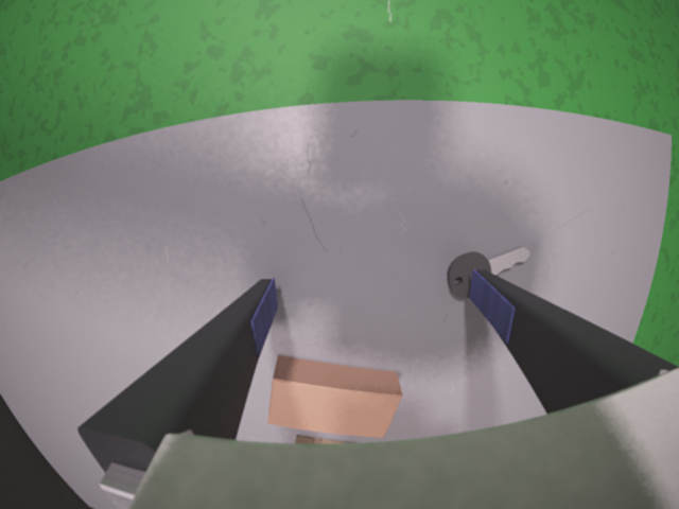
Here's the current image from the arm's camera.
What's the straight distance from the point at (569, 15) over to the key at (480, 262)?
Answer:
12.6 cm.
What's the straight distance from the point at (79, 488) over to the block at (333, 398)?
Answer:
35.1 cm.
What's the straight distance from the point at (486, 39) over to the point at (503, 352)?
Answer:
14.6 cm.
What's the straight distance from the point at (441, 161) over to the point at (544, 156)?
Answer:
4.9 cm.
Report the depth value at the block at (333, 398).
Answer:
13.1 cm.
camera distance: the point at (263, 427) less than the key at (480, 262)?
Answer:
No.
